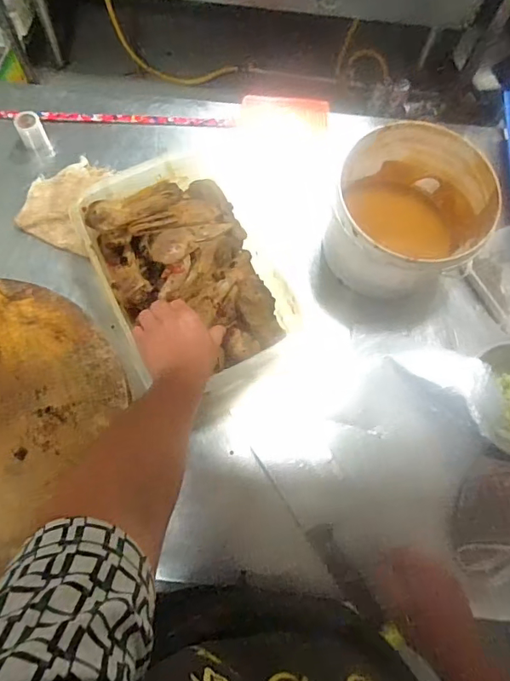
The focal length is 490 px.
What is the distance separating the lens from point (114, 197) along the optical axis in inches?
28.32

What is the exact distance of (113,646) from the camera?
259 millimetres

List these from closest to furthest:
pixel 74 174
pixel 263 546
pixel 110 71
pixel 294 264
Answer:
pixel 263 546 → pixel 74 174 → pixel 294 264 → pixel 110 71

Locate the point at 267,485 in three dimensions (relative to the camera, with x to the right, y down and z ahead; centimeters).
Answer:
(1.5, 19.9, 70.6)

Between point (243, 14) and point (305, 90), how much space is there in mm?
343

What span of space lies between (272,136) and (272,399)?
0.471 m

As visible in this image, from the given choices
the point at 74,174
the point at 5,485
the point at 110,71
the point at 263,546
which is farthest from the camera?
the point at 110,71

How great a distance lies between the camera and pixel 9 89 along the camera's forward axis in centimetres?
86.1

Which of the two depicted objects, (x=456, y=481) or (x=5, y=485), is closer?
(x=5, y=485)

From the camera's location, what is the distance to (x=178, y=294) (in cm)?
69.8

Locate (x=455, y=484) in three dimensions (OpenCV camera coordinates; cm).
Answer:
(26.5, 18.9, 69.2)

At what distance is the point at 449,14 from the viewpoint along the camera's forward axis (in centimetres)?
145.8

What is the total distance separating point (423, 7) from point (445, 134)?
1.111m

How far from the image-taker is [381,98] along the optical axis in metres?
1.736

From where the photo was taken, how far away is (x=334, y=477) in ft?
2.319

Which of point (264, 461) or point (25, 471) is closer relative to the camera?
point (25, 471)

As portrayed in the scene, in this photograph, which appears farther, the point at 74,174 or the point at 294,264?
the point at 294,264

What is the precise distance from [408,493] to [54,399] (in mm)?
495

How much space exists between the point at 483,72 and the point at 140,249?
57.51 inches

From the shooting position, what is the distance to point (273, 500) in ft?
2.302

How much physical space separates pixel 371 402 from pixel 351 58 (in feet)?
4.714

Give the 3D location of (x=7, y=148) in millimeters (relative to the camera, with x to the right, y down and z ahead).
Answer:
(-429, -332, 793)

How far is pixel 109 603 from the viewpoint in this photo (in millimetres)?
267
